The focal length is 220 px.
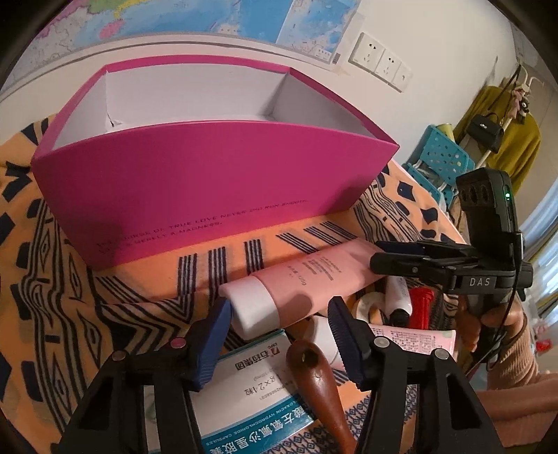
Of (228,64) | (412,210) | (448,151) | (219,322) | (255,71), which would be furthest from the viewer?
(448,151)

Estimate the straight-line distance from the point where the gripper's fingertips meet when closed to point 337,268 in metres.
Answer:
0.054

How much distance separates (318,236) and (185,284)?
5.24 inches

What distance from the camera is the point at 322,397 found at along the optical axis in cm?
9.6

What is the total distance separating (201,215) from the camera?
0.139m

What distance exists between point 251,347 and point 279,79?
14.69 inches

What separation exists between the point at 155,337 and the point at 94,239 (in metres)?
0.075

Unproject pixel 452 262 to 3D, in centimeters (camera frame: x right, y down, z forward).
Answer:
(13.1, 1.3, 12.4)

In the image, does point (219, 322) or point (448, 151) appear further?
point (448, 151)

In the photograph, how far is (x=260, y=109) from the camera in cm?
32.2

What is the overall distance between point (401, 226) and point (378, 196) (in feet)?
0.203

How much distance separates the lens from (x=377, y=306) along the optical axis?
174 mm

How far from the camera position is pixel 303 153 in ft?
0.438

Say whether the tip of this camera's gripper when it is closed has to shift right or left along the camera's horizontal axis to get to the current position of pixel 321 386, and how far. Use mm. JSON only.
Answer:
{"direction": "right", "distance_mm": 23}

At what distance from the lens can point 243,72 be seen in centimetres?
24.2

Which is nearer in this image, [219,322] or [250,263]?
[219,322]

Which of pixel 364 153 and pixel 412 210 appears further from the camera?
pixel 412 210

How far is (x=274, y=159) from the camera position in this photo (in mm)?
126

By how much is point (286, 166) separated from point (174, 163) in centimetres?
7.4

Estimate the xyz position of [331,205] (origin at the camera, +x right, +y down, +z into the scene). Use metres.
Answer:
(0.056, -0.044, 0.226)

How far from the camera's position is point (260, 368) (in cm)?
11.0

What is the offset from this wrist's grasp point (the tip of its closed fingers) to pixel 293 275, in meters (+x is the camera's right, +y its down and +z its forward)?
(0.009, -0.015, 0.011)

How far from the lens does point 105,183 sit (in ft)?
0.253

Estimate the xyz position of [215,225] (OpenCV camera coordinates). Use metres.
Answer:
(-0.049, -0.015, 0.155)

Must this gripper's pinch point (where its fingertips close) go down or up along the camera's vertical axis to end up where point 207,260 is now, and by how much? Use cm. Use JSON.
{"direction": "up", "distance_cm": 2.4}

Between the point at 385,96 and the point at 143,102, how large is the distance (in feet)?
1.879

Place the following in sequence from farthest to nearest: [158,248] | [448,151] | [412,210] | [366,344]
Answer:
[448,151]
[412,210]
[158,248]
[366,344]
